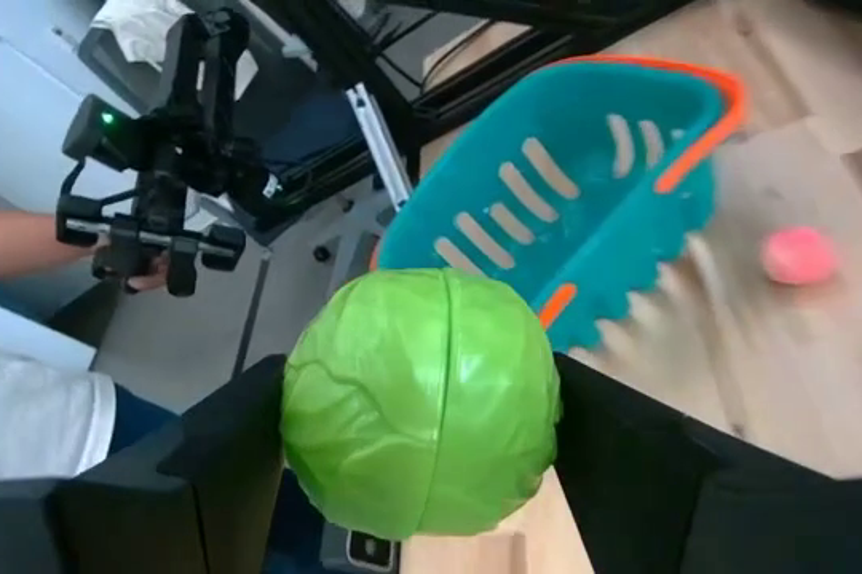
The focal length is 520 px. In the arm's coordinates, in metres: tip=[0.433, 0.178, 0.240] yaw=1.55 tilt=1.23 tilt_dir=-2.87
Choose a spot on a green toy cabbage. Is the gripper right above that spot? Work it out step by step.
Green toy cabbage: at (420, 397)
Where the gripper would land: (419, 375)
Gap right in the picture ≈ 0.011 m
Gap up in the picture ≈ -0.019 m
Picture right, in the arm's axes = (cos(yaw), sin(yaw)) = (cos(1.55), sin(1.55)) = (0.021, 1.000)
Picture up, in the arm's axes = (-sin(yaw), cos(yaw)) = (-1.000, 0.021)
Move = gap right · picture right + gap up · picture up = 0.011 · (0.021, 1.000) + (-0.019) · (-1.000, 0.021) = (0.019, 0.011) m
Goal = tip + move = (0.433, 0.178) + (0.019, 0.011) = (0.452, 0.189) m
Length of the move = √(0.019² + 0.011²) = 0.022 m
Lined up (within 0.02 m)? 0.022 ≥ 0.02, so no
